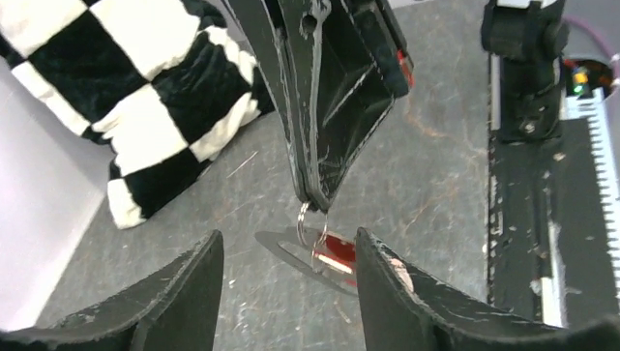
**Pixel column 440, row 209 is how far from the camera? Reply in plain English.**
Pixel column 440, row 209 has a depth from the camera of 21.2 inches.

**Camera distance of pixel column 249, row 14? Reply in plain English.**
The range from the camera to pixel column 249, row 14 is 7.8 inches.

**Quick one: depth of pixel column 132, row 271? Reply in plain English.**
Relative to the camera, pixel column 132, row 271 sits at a depth of 26.4 inches.

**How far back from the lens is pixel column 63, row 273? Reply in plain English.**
Looking through the camera, pixel column 63, row 273 is about 28.9 inches away.

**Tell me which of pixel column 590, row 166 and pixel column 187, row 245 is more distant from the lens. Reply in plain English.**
Ranking pixel column 590, row 166 and pixel column 187, row 245 by depth, the farther comes out as pixel column 187, row 245.

